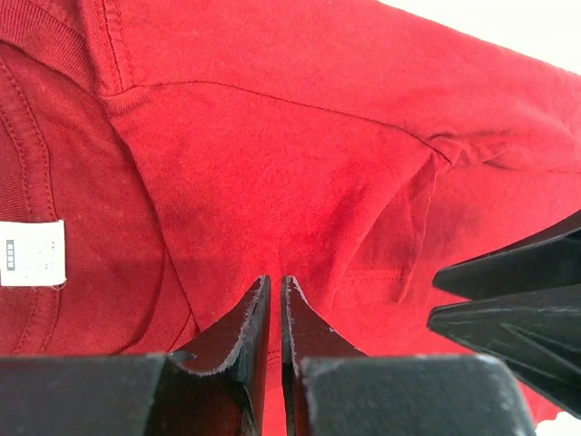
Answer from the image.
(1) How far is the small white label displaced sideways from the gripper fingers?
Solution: Left: 3.8 inches
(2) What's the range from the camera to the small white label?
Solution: 5.5 inches
